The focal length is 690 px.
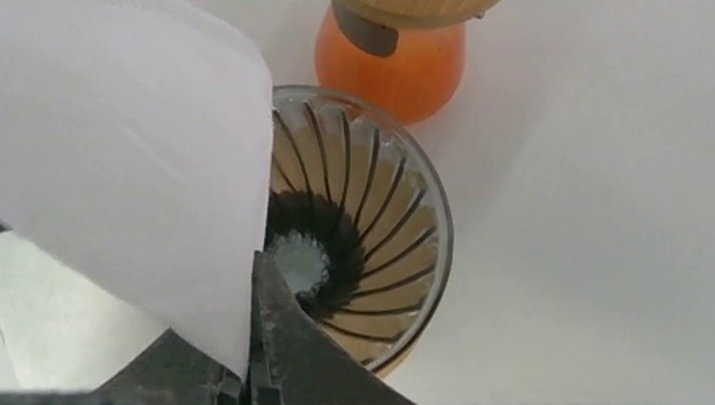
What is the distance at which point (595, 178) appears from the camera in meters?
0.421

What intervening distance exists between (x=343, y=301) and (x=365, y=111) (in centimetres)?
7.7

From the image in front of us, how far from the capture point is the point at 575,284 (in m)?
0.405

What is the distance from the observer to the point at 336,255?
301 millimetres

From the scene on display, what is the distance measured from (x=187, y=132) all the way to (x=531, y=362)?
316 mm

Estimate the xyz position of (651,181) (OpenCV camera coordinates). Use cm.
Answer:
(16.6, -1.2, 42.2)

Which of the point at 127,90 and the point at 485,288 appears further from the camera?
the point at 485,288

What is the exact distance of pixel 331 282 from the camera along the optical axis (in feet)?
0.982

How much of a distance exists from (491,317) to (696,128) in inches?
6.53

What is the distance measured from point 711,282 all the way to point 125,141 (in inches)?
14.94

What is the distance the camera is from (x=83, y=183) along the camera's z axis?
0.348 feet

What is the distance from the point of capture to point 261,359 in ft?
0.287

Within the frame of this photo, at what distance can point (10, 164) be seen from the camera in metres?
0.101

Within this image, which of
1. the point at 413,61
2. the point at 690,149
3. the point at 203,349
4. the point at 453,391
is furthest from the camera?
the point at 690,149

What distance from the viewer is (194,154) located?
118 mm

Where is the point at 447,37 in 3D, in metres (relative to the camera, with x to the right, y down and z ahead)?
(0.045, -0.087, 0.371)

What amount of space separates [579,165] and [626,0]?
115mm

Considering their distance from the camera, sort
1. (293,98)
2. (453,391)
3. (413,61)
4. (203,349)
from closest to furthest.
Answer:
(203,349) < (293,98) < (413,61) < (453,391)

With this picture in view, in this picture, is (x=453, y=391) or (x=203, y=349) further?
(x=453, y=391)

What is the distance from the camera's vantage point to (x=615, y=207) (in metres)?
0.417

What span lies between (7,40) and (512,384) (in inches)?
13.42

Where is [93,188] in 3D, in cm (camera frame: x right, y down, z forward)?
(-4.3, -0.2, 10.7)

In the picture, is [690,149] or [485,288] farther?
[690,149]
